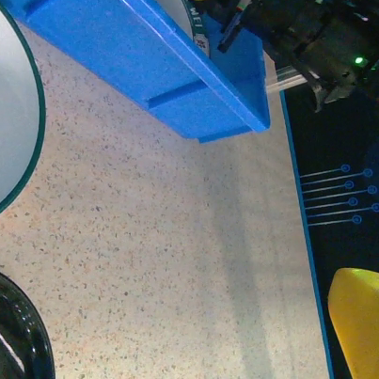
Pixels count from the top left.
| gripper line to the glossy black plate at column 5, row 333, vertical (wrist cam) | down by 4 inches |
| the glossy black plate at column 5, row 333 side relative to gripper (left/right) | left |
